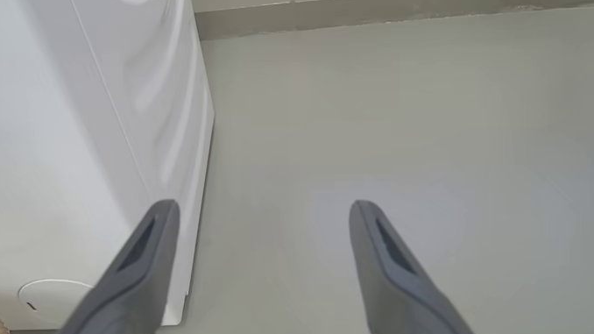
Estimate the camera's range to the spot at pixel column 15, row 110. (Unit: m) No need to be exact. Close to 0.25 metres.
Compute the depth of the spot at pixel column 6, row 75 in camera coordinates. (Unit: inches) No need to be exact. Close to 9 inches.
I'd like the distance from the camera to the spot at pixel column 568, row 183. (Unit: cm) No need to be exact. Roughly 63 centimetres from the viewpoint.
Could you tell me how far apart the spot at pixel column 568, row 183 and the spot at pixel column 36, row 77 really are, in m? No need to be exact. About 0.66 metres apart.
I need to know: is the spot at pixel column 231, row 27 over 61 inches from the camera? no
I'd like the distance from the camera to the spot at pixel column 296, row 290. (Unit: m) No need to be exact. That's 0.53 metres.
